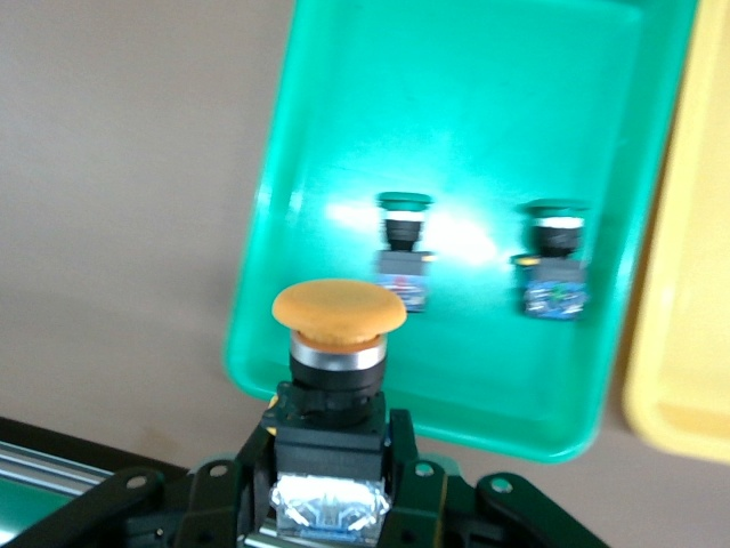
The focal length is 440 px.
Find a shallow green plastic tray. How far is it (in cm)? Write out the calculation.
Position in the image: (491, 107)
Opposite edges: (267, 156), (641, 236)
Span in the image = √((641 − 267)² + (236 − 156)²) = 382 px
Real span ≈ 24.9 cm
Distance from the camera = focal length × real span ÷ span in the image = 440 × 24.9 ÷ 382 = 28.7 cm
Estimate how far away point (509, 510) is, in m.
0.099
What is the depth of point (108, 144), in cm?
32.3
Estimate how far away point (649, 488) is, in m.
0.308
